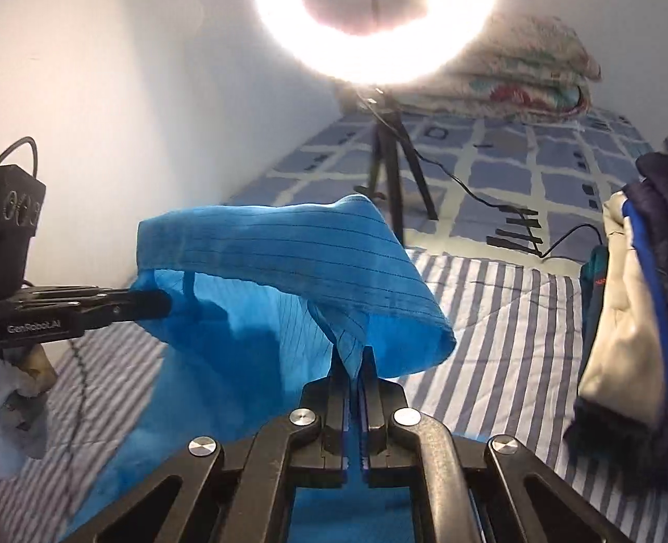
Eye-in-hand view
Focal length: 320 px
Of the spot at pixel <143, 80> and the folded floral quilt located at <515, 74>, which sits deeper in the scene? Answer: The folded floral quilt located at <515, 74>.
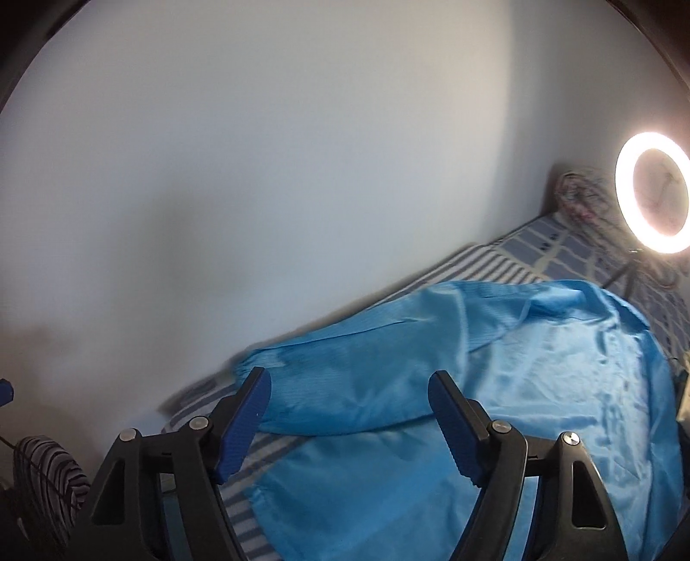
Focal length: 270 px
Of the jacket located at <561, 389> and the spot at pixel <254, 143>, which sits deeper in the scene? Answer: The jacket located at <561, 389>.
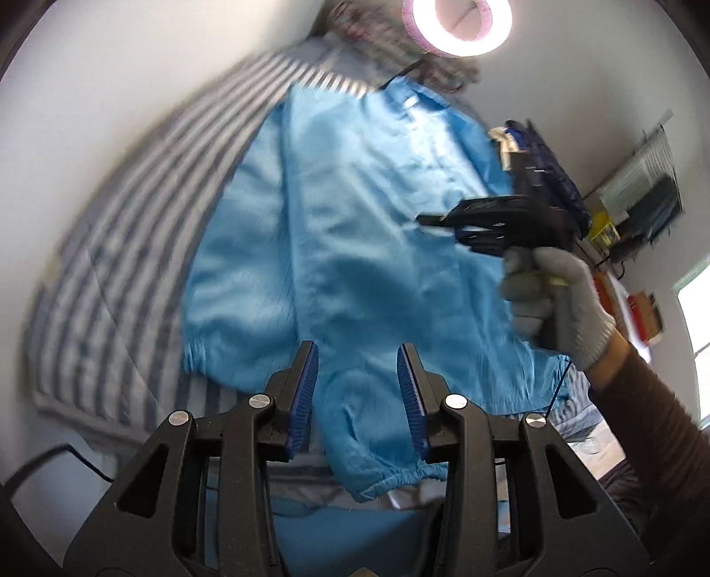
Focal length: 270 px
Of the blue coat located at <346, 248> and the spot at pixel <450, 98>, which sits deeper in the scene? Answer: The spot at pixel <450, 98>.
